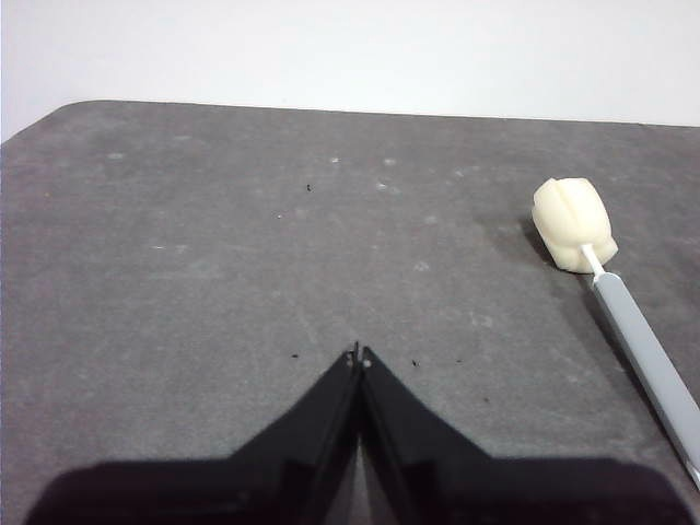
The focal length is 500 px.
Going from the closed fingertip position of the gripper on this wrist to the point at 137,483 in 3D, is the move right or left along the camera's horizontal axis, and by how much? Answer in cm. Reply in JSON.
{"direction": "left", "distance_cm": 2.5}

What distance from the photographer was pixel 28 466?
0.23 meters

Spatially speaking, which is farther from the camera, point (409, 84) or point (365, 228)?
point (409, 84)

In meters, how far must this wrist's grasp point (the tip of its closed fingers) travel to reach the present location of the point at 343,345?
0.19

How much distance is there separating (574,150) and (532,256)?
303 millimetres

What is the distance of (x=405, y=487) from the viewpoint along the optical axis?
0.07 meters

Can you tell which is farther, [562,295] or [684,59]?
[684,59]

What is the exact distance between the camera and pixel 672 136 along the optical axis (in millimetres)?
724

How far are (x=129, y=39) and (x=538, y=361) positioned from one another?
0.65 m

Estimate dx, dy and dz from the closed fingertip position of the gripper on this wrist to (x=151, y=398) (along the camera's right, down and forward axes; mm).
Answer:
(-110, 42, 141)

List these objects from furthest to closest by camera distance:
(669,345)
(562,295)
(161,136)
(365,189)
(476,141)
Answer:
(476,141) > (161,136) > (365,189) > (562,295) > (669,345)

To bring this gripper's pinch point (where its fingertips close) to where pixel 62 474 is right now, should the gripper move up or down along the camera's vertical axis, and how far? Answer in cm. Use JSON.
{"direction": "down", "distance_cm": 6.6}

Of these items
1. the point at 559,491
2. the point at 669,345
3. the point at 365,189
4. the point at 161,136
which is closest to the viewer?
the point at 559,491

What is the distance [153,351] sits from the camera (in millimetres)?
293

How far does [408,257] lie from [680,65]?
604 mm

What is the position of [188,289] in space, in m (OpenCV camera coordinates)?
(-0.118, 0.018, 0.346)

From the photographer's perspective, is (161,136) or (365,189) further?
(161,136)

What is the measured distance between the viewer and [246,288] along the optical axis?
1.154 ft

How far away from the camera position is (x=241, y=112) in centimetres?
69.1

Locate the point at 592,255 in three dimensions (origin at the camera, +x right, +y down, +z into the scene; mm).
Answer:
(174, -6, 371)

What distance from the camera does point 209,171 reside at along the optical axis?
20.39 inches

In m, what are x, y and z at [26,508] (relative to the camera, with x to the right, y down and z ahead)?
(-0.141, 0.104, 0.210)

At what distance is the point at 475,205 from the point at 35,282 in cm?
37.6

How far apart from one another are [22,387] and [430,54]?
0.62 meters

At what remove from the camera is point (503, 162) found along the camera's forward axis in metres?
0.60

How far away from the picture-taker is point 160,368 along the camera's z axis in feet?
0.93

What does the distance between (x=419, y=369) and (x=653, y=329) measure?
6.85 inches
